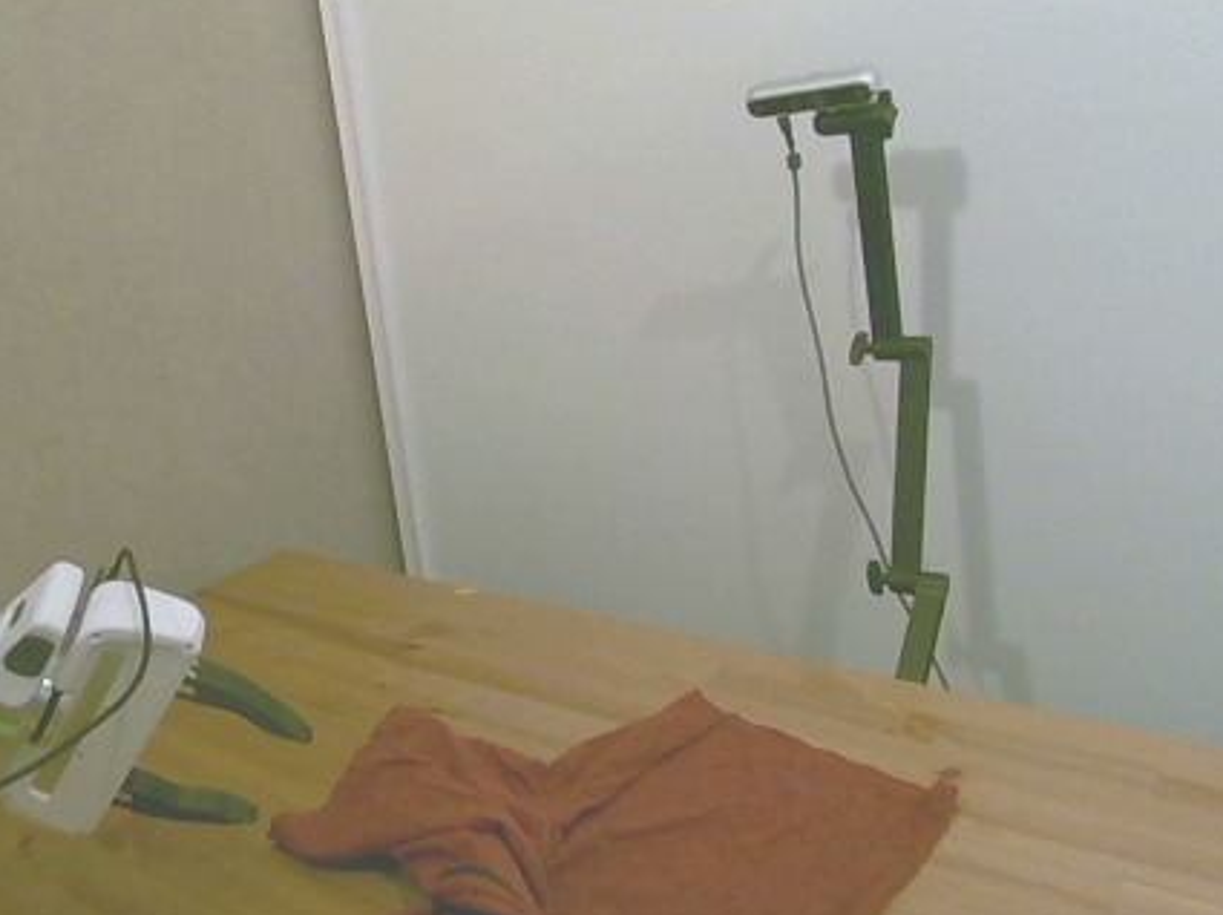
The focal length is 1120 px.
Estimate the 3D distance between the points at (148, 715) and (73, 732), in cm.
5.2
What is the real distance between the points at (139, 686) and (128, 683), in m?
0.007
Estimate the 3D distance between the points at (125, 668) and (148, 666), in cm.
1.5
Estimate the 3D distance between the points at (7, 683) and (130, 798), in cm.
14.4
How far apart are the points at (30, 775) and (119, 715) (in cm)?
8.5
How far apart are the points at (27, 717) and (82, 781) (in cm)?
7.5
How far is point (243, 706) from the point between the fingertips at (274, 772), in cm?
7.4
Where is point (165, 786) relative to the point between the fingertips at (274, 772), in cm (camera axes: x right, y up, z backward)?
-7.5, -0.8, 0.7
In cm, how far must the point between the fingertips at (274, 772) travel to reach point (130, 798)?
9.9
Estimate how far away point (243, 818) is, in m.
0.795
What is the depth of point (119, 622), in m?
0.689
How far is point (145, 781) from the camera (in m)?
0.777
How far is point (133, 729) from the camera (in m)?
0.736
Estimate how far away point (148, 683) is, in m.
0.717
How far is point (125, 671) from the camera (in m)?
0.711
